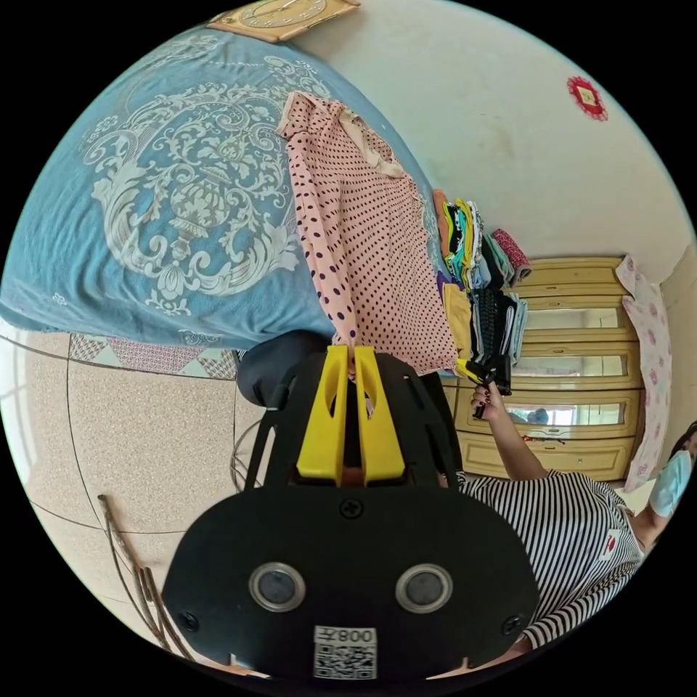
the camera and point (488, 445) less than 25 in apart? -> no
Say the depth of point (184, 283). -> The camera sees point (184, 283) at a depth of 6.0 in.
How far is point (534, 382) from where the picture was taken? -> Point (534, 382) appears at a camera distance of 47.5 in.
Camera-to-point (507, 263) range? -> Along the camera's viewing axis, point (507, 263) is 38.6 in out.
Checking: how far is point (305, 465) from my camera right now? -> The distance between the lens and point (305, 465) is 2.4 in.
